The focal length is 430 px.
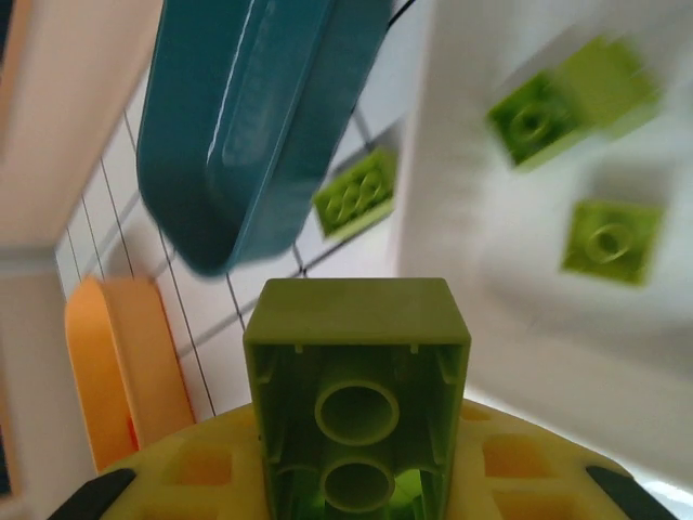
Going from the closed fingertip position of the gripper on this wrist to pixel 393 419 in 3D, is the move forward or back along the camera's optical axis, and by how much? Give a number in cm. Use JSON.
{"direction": "back", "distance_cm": 2.5}

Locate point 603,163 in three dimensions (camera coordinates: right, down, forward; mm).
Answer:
(116, -46, 190)

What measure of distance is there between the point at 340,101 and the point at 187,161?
0.589 ft

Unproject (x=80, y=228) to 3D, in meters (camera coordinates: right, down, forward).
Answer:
(-0.418, -0.058, 0.668)

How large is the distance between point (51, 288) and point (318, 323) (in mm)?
922

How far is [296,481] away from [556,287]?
0.608 feet

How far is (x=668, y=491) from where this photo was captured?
185mm

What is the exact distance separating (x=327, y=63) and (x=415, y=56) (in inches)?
2.12

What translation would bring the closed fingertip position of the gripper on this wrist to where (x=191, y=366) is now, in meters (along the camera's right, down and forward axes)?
(-0.171, 0.077, 0.370)

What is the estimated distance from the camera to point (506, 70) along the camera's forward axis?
0.703ft

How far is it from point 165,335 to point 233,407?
130 millimetres

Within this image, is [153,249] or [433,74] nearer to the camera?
[433,74]

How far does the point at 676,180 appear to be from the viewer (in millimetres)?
174

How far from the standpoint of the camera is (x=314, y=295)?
75 millimetres

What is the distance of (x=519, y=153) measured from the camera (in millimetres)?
194

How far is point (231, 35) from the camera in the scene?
13.35 inches

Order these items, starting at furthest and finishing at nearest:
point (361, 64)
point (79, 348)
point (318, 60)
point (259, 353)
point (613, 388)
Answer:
point (79, 348) > point (361, 64) > point (318, 60) > point (613, 388) > point (259, 353)

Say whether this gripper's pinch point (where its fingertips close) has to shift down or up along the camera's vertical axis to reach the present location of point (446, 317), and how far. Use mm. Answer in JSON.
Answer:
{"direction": "up", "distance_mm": 26}

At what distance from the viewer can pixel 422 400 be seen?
75mm

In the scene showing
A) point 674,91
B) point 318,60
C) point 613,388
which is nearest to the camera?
point 674,91

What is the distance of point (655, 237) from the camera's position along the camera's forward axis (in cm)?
16.0

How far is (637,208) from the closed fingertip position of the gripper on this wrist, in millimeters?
141

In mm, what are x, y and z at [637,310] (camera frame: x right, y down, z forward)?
(128, 20, 186)

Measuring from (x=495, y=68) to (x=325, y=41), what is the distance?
3.50 inches

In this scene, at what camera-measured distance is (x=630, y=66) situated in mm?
158

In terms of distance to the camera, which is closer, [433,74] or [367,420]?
[367,420]

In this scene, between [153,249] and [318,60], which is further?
[153,249]
